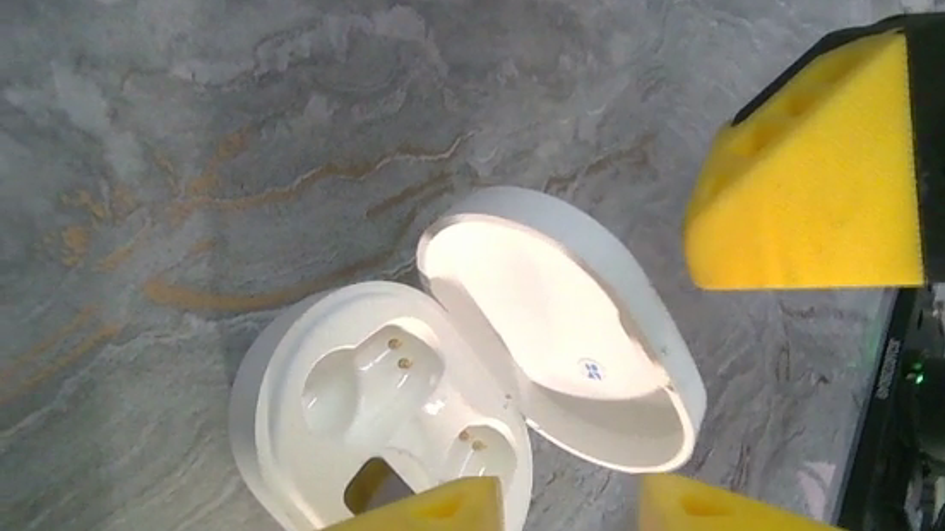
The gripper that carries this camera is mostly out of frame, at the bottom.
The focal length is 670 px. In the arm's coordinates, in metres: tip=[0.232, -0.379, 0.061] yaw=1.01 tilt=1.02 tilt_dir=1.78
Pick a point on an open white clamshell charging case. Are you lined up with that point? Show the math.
Open white clamshell charging case: pixel (367, 360)
Going straight down, the gripper lands at: (380, 480)
Offset right in the image ~ -0.014 m
Offset up in the image ~ 0.020 m
Image right, in the arm's axes = (cos(yaw), sin(yaw)) = (cos(1.01), sin(1.01)) = (0.532, 0.847)
Image up, in the arm's axes = (-sin(yaw), cos(yaw)) = (-0.847, 0.532)
Move = offset right * image right + offset up * image up = -0.014 * (0.532, 0.847) + 0.020 * (-0.847, 0.532) = (-0.024, -0.001) m
Goal = tip + move = (0.232, -0.379) + (-0.024, -0.001) = (0.208, -0.380) m
Distance to move = sqrt((-0.024)**2 + (-0.001)**2) = 0.024 m
Lined up (within 0.02 m)? 0.024 >= 0.02, so no
